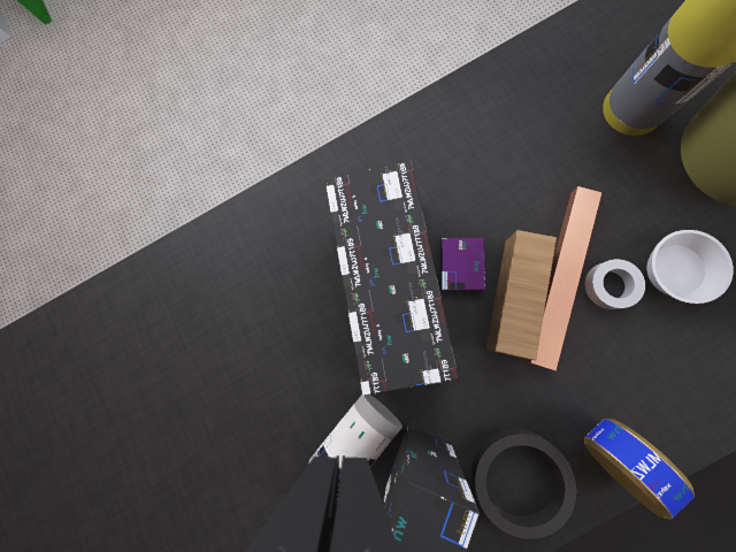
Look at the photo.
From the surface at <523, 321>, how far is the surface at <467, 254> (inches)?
Approximately 3.8 inches.
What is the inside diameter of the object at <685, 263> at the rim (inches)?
Approximately 2.8 inches.
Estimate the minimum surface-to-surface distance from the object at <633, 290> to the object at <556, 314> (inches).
Approximately 0.5 inches.
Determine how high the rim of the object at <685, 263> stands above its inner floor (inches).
Approximately 0.9 inches.
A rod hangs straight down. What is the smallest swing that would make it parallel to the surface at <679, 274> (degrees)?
Approximately 90 deg.
